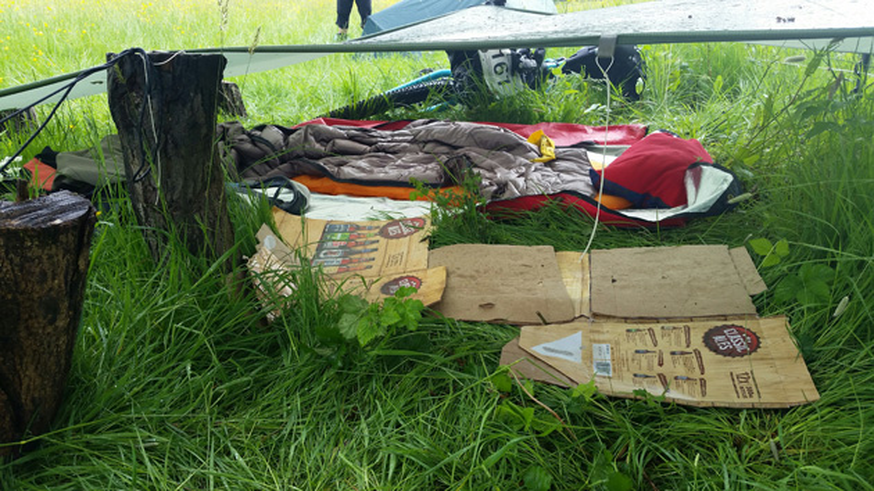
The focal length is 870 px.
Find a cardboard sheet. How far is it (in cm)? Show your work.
Location: (676, 359)
Opposite edges: (509, 346), (806, 371)
Size in pixels = √((806 − 509)² + (371 − 346)²) = 298 px
True size ≈ 51.0 cm
Distance from the camera = focal length × true size / size in pixels = 870 × 51.0 / 298 = 148.9 cm
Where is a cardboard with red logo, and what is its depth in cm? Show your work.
Location: (667, 332)
Opposite edges: (523, 329), (795, 348)
Size in pixels = √((795 − 523)² + (348 − 329)²) = 273 px
True size ≈ 48.5 cm
Distance from the camera = focal length × true size / size in pixels = 870 × 48.5 / 273 = 154.6 cm
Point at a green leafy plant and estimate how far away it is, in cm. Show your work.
Location: (379, 316)
Opposite edges: (337, 325), (423, 307)
Size in pixels = √((423 − 337)² + (325 − 307)²) = 88 px
True size ≈ 14.7 cm
Distance from the camera = focal length × true size / size in pixels = 870 × 14.7 / 88 = 145.3 cm
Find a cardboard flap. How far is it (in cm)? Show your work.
Location: (667, 283)
Opposite edges: (591, 280), (745, 287)
Size in pixels = √((745 − 591)² + (287 − 280)²) = 154 px
True size ≈ 30.2 cm
Distance from the camera = focal length × true size / size in pixels = 870 × 30.2 / 154 = 170.6 cm
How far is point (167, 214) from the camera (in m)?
1.549
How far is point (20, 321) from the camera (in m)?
1.216
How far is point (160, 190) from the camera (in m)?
1.517
